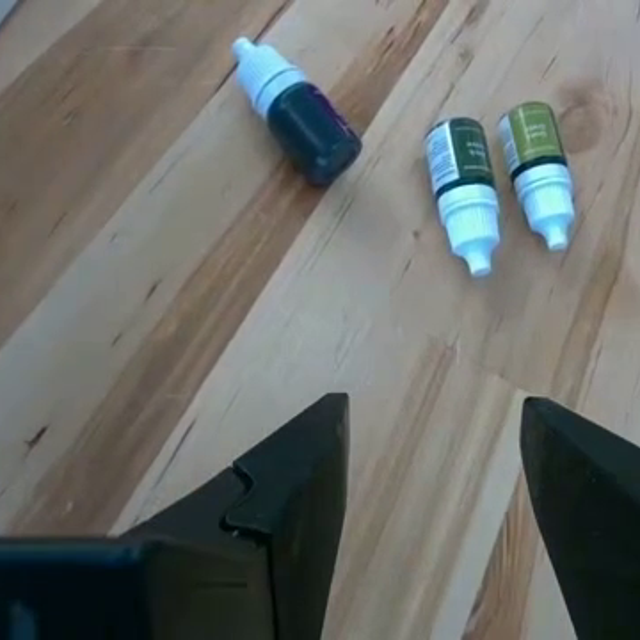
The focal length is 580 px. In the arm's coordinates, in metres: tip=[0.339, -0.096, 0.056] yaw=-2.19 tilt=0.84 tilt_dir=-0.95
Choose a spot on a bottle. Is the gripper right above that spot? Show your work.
Bottle: at (320, 141)
Where the gripper would land: (366, 472)
Error right in the image ~ -0.022 m
Error up in the image ~ 0.090 m
Image right, in the arm's axes = (cos(yaw), sin(yaw)) = (cos(-2.19), sin(-2.19)) = (-0.580, -0.814)
Image up, in the arm's axes = (-sin(yaw), cos(yaw)) = (0.814, -0.580)
Move = error right * image right + error up * image up = -0.022 * (-0.580, -0.814) + 0.090 * (0.814, -0.580) = (0.086, -0.034) m
Target = tip + move = (0.339, -0.096) + (0.086, -0.034) = (0.425, -0.130) m
Distance to move = sqrt(0.086**2 + (-0.034)**2) = 0.092 m
Lined up (within 0.02 m)? 0.092 >= 0.02, so no
